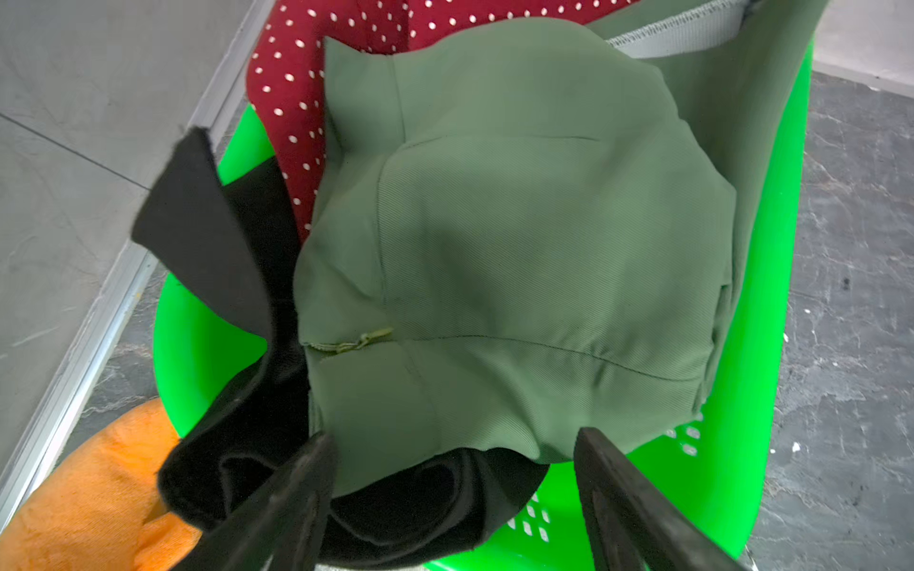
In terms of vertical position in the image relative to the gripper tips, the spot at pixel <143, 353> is further up.
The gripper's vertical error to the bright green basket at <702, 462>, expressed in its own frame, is 4 cm down.
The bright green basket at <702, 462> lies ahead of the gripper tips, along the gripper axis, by 2 cm.
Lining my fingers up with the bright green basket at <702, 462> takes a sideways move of 10 cm to the right.
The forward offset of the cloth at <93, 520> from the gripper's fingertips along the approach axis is 3 cm.
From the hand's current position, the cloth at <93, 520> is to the left.
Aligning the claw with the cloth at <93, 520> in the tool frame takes 19 cm to the left and 10 cm down.
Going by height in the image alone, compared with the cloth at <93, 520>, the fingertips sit higher.
